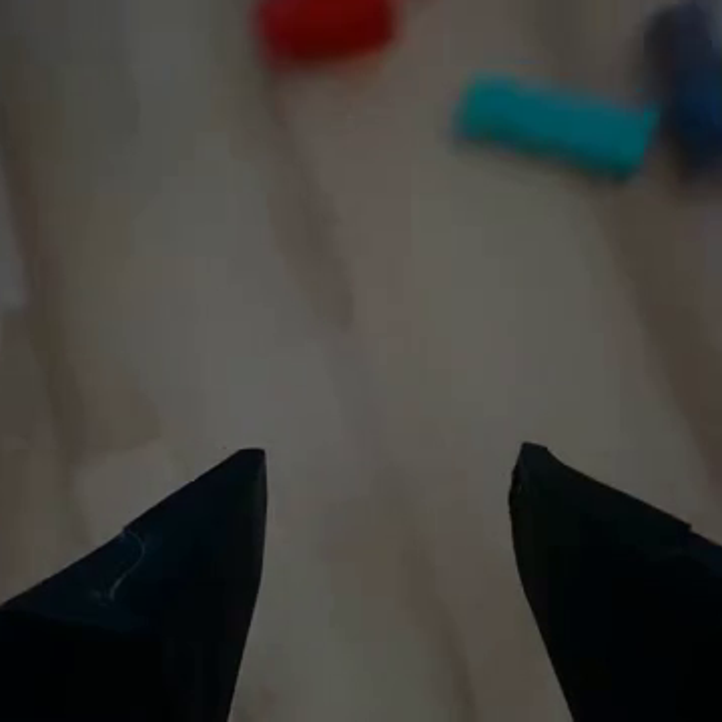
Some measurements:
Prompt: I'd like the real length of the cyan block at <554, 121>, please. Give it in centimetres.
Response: 7.9 cm

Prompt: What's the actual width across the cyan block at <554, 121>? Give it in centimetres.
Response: 2.9 cm

